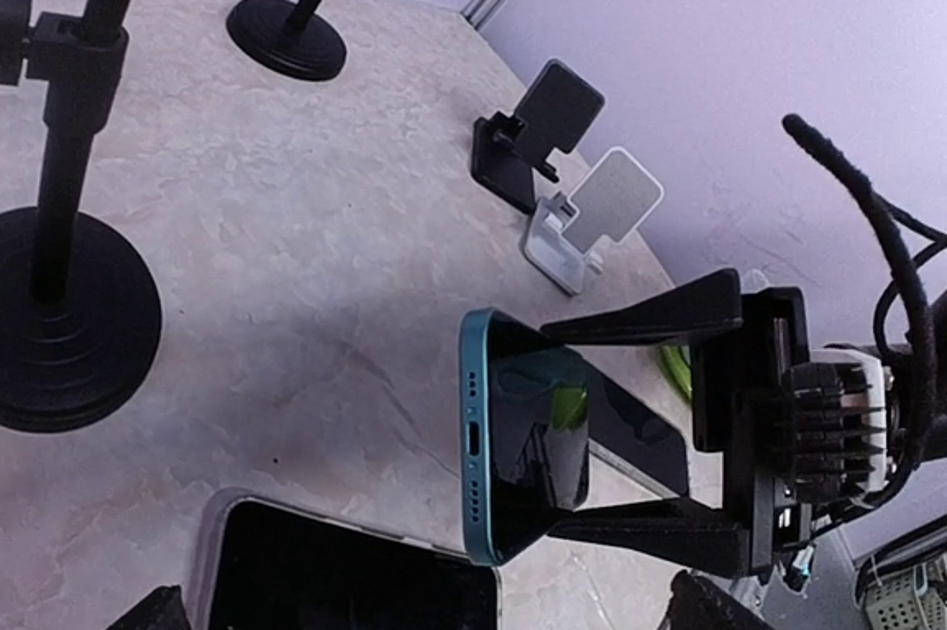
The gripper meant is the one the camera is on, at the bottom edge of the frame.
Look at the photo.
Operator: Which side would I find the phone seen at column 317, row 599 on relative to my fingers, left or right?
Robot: Should be left.
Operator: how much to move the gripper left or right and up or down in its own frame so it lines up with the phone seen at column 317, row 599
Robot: Shift 46 mm to the left and 116 mm down.
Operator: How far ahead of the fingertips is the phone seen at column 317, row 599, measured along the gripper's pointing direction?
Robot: I'd say 94 mm.
